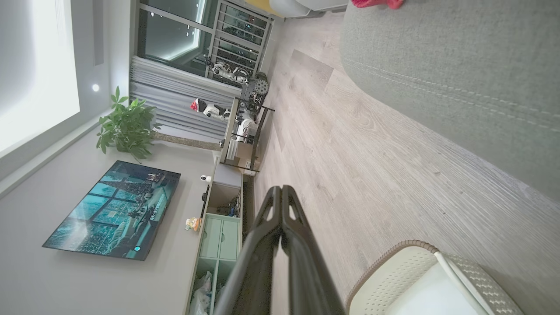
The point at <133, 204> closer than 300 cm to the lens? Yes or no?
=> yes
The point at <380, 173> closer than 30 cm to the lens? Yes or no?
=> no
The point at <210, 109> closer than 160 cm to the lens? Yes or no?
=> no
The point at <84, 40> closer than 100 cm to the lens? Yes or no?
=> no
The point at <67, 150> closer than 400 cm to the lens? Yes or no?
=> yes
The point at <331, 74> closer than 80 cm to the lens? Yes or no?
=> no
